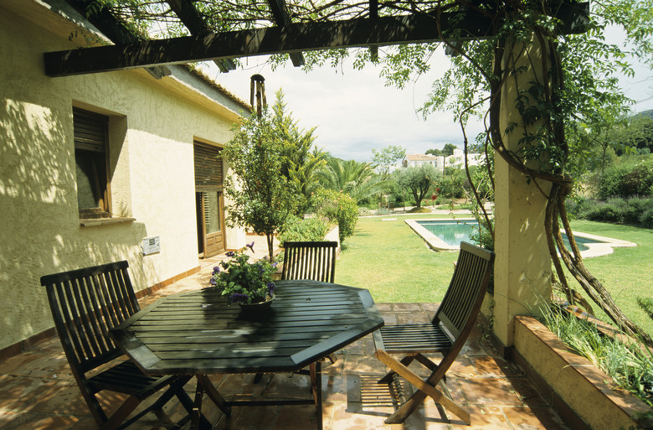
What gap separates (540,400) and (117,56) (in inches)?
192

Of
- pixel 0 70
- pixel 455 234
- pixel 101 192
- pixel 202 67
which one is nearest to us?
pixel 0 70

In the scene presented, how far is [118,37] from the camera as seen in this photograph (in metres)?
3.67

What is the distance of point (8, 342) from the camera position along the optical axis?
3.30 meters

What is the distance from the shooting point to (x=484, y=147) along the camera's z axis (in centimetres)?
366

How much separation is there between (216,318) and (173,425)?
0.71 meters

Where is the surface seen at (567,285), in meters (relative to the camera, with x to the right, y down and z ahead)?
(2.11, 0.62, 3.04)

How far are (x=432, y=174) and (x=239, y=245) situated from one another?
21710 mm

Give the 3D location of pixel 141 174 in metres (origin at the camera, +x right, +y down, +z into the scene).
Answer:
(-2.82, -0.61, 5.28)

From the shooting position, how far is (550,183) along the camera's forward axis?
2.97 metres

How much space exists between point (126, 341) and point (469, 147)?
3544 mm

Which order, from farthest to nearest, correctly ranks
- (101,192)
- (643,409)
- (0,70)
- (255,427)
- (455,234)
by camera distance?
1. (455,234)
2. (101,192)
3. (0,70)
4. (255,427)
5. (643,409)

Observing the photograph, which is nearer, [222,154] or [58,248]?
[58,248]

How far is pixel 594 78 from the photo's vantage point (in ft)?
9.32

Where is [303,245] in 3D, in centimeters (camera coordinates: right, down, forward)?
(-23, 30, 347)

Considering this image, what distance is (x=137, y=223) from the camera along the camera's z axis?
17.1 ft

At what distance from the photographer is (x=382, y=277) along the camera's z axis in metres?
6.33

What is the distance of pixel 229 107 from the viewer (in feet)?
25.3

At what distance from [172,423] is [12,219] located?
2.69 meters

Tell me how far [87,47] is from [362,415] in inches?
174

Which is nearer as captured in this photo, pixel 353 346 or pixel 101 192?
pixel 353 346

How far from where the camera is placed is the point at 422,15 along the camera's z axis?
3.12 meters

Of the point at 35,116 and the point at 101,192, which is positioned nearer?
the point at 35,116
